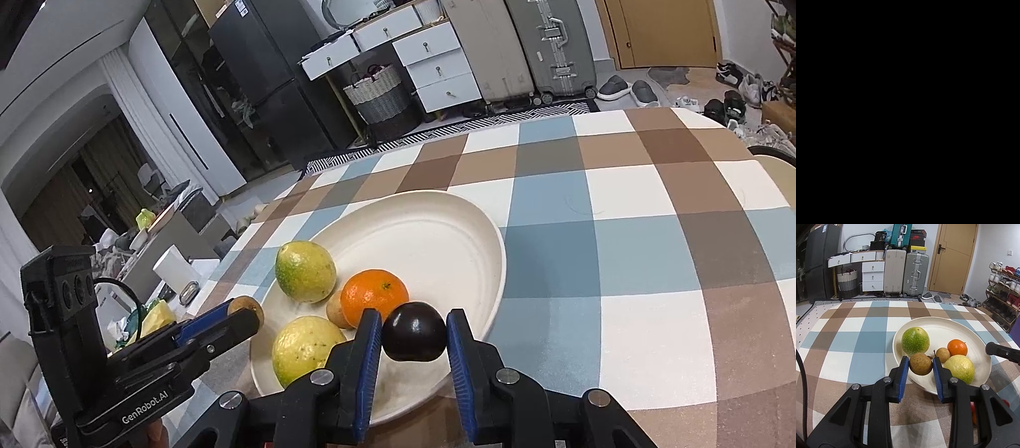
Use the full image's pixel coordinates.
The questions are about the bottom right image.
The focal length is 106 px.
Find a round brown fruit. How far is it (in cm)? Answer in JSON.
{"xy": [920, 364], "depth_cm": 12.0}
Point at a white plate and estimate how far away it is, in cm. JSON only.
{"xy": [940, 325], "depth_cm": 30.0}
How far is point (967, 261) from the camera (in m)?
2.169
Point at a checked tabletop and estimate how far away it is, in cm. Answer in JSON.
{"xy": [843, 341], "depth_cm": 20.6}
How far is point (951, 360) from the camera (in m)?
0.162
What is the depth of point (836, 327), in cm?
23.8
